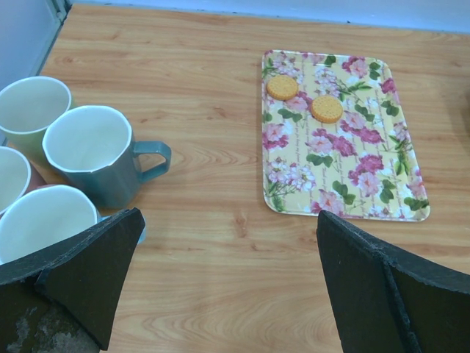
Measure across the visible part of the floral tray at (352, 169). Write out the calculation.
True size ≈ 21.6 cm
Edges: (261, 135), (410, 135)
Apparent size = 410 - 261 = 149 px
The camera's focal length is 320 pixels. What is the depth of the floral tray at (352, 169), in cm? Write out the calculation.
Distance from the camera = focal length * true size / apparent size = 320 * 21.6 / 149 = 46.4 cm
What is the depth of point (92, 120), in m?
0.33
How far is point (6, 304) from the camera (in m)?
0.06
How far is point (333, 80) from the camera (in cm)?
51.8
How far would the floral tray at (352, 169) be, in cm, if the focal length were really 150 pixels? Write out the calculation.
Distance from the camera = focal length * true size / apparent size = 150 * 21.6 / 149 = 21.7 cm
